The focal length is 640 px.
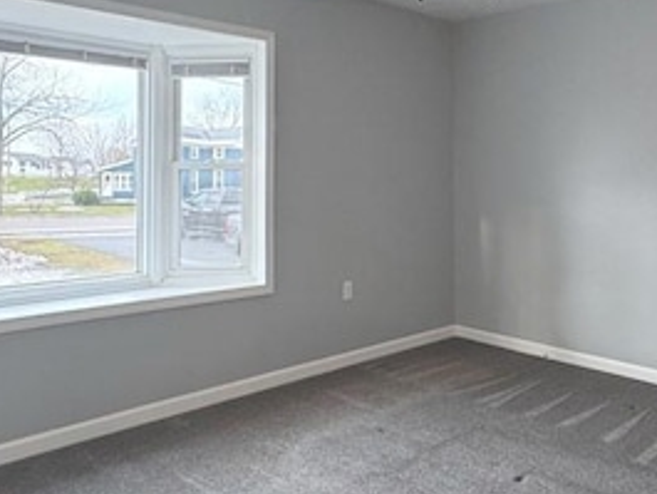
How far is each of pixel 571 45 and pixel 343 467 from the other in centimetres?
309

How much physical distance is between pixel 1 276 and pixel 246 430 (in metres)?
1.52

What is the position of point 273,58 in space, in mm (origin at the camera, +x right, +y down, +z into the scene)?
(-325, -1163, 3766)

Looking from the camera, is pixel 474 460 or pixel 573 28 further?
pixel 573 28

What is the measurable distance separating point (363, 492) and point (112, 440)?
1.29 meters

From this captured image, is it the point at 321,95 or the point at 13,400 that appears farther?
the point at 321,95

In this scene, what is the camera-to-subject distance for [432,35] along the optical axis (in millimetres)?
4706

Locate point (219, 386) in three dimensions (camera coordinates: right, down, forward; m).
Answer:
(-0.61, 0.76, 3.77)

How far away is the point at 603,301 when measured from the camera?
4.25 m

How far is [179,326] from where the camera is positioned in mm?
3572

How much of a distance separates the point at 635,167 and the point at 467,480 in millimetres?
2336

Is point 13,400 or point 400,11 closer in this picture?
point 13,400

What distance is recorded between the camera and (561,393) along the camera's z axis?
12.6 ft

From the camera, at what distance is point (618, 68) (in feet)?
13.1

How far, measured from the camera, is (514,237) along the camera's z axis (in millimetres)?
4680

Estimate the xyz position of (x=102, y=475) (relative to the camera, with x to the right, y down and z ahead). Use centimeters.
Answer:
(-96, 95, 289)

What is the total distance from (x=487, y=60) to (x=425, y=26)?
54 centimetres

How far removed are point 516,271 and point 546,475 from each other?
204 centimetres

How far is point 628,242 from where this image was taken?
13.4 feet

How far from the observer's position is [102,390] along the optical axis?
10.9 feet

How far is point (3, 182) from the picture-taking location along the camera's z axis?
3.44 metres
